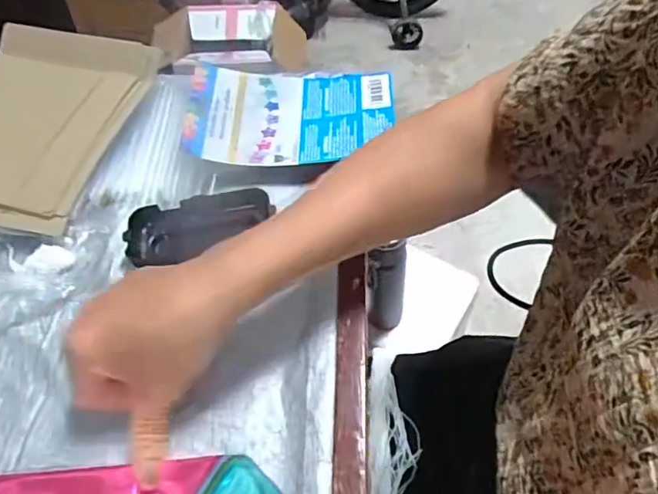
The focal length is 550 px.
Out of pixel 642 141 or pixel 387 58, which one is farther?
pixel 387 58

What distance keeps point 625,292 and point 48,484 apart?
0.343 m

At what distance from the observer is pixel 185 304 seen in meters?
0.322

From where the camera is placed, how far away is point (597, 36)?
28.4 centimetres

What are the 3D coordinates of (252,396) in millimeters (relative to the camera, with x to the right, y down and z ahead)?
(-51, 100, 372)

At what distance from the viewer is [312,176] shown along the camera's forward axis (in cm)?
47.3

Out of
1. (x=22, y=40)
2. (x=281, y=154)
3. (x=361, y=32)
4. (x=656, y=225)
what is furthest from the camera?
(x=361, y=32)

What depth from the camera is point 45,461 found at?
353mm

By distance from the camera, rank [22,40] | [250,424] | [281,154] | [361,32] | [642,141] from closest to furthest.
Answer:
[642,141], [250,424], [281,154], [22,40], [361,32]

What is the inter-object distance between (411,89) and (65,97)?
1339mm

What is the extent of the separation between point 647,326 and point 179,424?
0.916 feet

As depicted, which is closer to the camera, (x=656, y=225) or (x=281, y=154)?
(x=656, y=225)

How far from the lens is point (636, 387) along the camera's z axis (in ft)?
0.740

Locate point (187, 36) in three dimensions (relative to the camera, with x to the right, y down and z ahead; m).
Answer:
(-0.351, -0.522, 1.390)

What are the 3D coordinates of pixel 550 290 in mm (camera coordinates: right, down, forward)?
(149, 29, 364)

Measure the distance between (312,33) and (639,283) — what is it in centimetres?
168.7

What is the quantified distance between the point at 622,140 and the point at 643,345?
0.355 ft

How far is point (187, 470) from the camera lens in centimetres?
34.2

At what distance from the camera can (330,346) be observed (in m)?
0.372

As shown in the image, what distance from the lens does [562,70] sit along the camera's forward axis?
0.302 metres

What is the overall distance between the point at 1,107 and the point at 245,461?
0.391 metres

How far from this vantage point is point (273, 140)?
0.487m
